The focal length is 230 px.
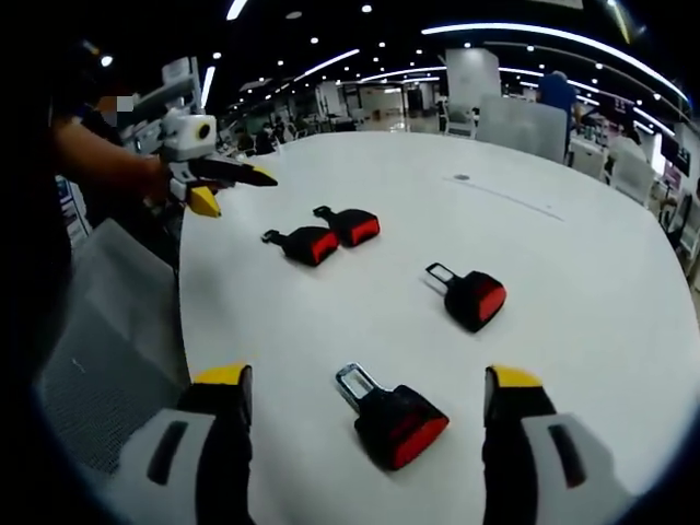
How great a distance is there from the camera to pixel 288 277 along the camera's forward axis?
0.281m

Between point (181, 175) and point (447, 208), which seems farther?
point (447, 208)

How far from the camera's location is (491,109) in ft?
2.562

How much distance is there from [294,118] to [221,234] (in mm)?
6414

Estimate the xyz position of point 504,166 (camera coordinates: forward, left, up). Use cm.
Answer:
(53.1, -43.0, 29.8)

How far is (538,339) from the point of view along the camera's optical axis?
0.156m

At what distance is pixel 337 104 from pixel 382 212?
6535 mm

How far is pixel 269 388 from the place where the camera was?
167mm

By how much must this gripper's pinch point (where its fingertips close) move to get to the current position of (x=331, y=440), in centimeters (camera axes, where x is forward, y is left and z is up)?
(0.5, 2.3, -6.2)

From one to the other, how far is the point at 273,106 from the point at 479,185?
268.43 inches

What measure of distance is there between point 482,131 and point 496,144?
9.7 cm

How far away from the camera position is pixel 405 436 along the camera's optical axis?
106 mm

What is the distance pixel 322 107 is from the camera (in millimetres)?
5177

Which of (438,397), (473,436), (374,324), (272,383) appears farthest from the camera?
(374,324)

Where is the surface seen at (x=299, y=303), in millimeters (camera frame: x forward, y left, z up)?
(243, 65, -39)

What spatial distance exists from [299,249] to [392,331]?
16.0 centimetres

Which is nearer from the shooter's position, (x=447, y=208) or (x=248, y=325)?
(x=248, y=325)

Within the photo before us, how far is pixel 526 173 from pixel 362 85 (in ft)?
20.894

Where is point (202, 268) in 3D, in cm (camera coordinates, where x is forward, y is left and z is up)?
(33.6, 27.2, -0.1)

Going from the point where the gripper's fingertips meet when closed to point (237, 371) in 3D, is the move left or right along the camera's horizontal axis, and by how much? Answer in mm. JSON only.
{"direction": "left", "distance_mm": 61}

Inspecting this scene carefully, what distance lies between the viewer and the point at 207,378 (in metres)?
0.077

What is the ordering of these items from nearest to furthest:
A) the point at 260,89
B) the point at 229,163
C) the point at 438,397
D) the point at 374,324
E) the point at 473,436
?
1. the point at 473,436
2. the point at 438,397
3. the point at 374,324
4. the point at 229,163
5. the point at 260,89

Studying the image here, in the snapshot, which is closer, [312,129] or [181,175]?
[181,175]

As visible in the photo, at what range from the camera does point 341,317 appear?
0.722 feet

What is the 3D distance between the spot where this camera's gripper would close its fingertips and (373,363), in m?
0.054

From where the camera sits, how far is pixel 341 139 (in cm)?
117.8

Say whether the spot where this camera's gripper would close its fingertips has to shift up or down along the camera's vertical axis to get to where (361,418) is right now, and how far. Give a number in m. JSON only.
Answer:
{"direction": "down", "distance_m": 0.035}
